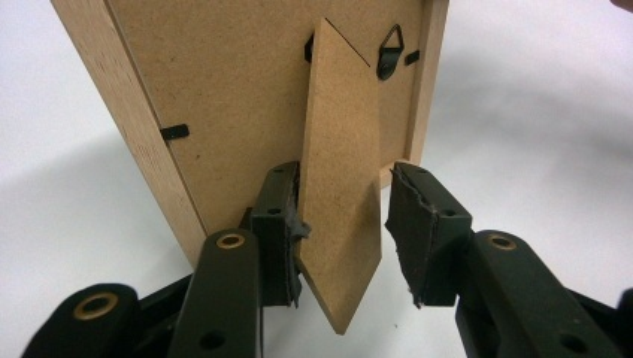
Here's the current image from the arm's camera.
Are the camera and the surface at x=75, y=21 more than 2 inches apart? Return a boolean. True
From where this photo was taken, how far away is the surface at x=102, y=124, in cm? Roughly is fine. About 18 centimeters.
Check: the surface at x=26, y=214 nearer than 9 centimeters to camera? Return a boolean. False
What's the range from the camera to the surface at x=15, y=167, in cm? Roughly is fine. About 16 centimeters.
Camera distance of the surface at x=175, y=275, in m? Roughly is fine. About 0.14 meters.
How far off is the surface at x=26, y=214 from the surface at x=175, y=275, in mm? About 76 millimeters.
